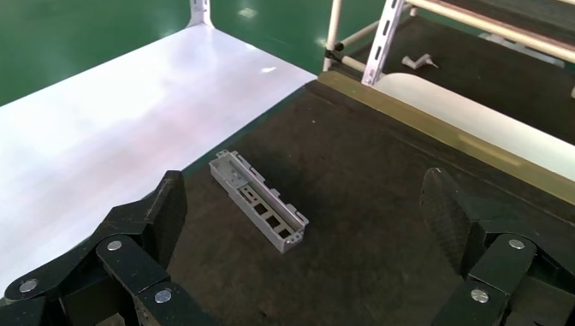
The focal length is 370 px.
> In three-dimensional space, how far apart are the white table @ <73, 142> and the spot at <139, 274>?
approx. 54.3 centimetres
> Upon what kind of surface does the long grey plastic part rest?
The long grey plastic part rests on a dark, flat surface.
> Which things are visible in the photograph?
The photograph shows a grey plastic part, a dark work surface, a white surface, a frame of pale tubes, a green floor and two black gripper fingers.
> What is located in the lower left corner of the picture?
A black gripper finger
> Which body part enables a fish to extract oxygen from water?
A fish extracts oxygen from water by means of its gills.
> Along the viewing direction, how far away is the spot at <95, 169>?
approx. 52.5 centimetres
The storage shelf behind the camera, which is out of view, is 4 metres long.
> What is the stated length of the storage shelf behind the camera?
4 metres
